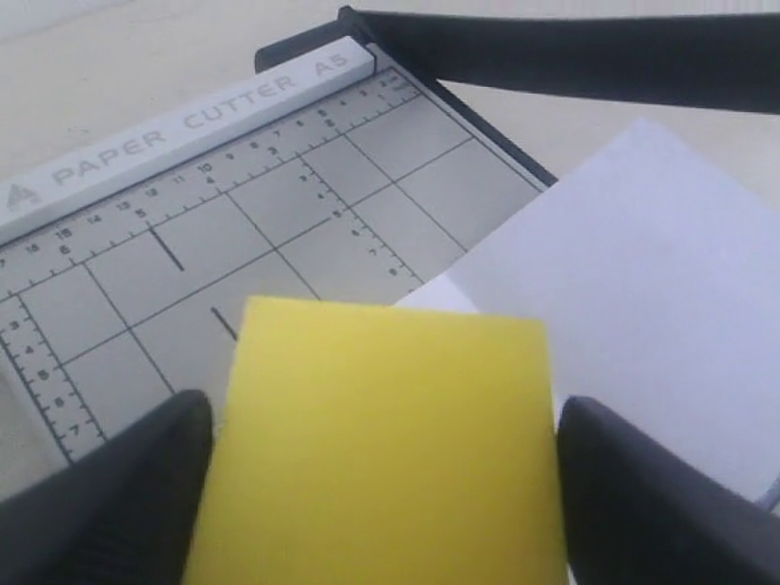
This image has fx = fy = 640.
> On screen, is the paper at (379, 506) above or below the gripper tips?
below
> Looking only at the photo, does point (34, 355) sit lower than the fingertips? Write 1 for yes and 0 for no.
0
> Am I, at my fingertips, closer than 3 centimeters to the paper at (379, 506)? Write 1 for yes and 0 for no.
1
